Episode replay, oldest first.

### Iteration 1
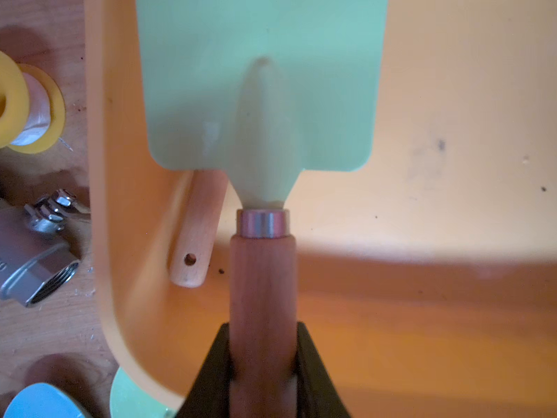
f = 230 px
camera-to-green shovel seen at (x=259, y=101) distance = 7.3 cm
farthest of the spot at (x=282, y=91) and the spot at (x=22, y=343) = The spot at (x=22, y=343)
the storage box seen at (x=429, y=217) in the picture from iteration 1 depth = 16.9 cm

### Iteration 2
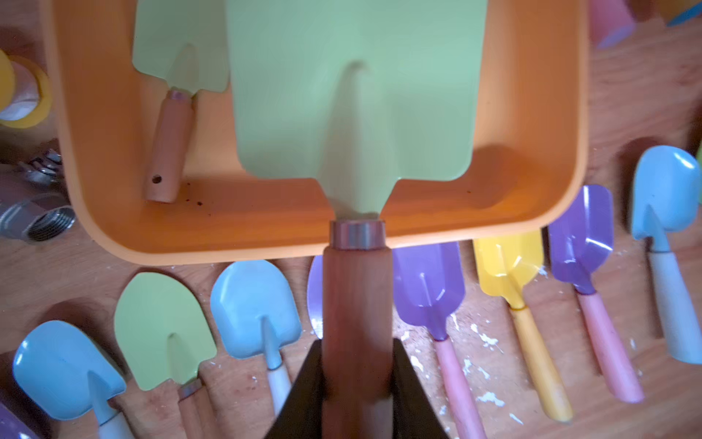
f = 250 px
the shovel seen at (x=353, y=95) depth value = 7.4 cm

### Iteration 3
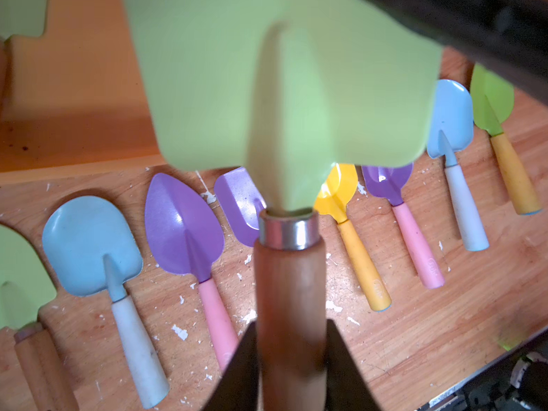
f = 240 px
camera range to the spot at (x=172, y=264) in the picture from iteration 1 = 13.3 cm

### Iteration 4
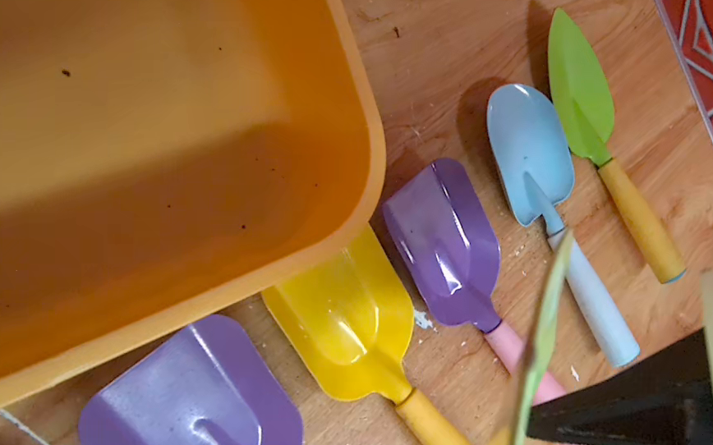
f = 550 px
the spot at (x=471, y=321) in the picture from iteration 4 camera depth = 33.7 cm
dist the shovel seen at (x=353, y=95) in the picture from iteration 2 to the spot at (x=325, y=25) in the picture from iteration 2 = 2.0 cm
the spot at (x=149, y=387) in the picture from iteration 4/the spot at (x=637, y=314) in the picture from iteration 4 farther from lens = The spot at (x=637, y=314) in the picture from iteration 4
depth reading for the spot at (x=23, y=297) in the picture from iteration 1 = 13.0 cm
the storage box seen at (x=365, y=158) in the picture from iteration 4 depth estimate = 25.8 cm
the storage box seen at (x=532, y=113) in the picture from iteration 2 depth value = 22.3 cm
